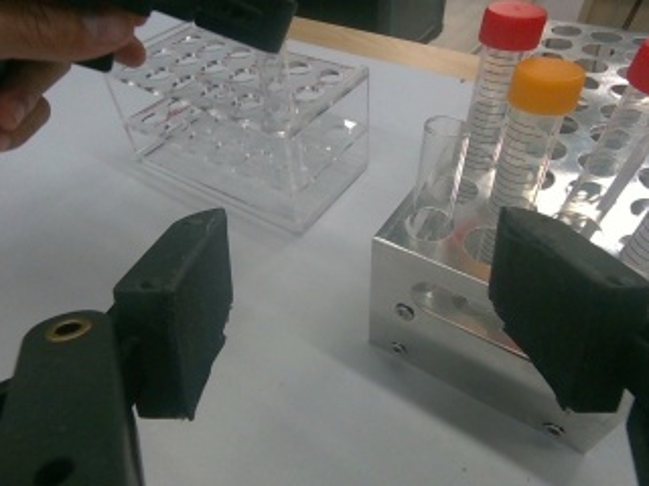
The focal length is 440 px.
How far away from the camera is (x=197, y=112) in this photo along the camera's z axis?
26.6 centimetres

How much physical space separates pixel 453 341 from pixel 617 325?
111 mm

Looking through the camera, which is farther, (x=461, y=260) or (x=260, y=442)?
(x=260, y=442)

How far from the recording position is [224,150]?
0.263 meters

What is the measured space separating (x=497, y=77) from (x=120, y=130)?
1.008 feet

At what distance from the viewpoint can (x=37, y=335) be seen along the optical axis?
0.067 metres

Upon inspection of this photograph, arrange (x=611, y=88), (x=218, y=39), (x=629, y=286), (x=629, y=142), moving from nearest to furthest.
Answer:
(x=629, y=286) → (x=629, y=142) → (x=611, y=88) → (x=218, y=39)

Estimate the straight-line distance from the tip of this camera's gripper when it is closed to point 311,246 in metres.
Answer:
0.150

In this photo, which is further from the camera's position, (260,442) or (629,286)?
(260,442)

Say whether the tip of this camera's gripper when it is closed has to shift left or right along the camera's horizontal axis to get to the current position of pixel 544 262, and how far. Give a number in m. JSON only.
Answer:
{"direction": "right", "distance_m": 0.030}

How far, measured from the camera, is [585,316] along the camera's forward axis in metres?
0.071

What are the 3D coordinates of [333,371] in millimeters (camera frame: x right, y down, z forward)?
(4, 60, 205)

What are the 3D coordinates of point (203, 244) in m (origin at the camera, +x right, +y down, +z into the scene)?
(-0.024, 0.000, 0.087)

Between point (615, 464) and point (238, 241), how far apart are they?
0.212 metres

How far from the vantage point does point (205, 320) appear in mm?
86

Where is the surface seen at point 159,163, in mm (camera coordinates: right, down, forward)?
(-122, -59, 325)

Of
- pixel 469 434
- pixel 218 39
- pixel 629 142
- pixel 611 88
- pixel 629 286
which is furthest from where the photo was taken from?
pixel 218 39

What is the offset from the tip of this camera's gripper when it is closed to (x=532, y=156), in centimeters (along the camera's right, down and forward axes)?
(6.0, -3.8, 3.4)

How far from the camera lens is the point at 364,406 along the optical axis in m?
0.193

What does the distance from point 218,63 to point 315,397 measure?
215mm

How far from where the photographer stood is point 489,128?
0.173 m

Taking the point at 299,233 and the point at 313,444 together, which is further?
the point at 299,233

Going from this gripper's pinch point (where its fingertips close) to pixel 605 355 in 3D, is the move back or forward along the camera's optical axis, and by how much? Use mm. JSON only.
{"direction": "back", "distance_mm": 41}

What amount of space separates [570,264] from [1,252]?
1.015 ft

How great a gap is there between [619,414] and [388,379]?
0.089 metres

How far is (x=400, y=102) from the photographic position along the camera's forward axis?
37.1 centimetres

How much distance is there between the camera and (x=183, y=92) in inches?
10.12
